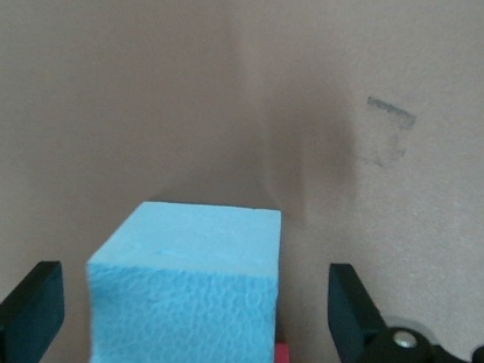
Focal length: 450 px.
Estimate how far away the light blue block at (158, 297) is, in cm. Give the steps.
True size ≈ 5.7 cm
Endpoints: (91, 297), (275, 297)
Size in the image = 275 - 91 = 184 px
Distance from the camera = focal length * true size / size in the image = 450 * 5.7 / 184 = 13.9 cm
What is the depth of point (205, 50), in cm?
18.6
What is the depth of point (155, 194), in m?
0.20
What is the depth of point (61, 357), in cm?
21.6
